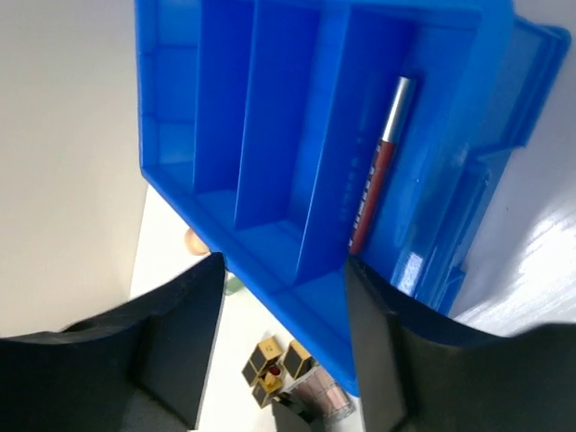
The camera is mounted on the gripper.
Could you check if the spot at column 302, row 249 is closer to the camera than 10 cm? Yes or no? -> no
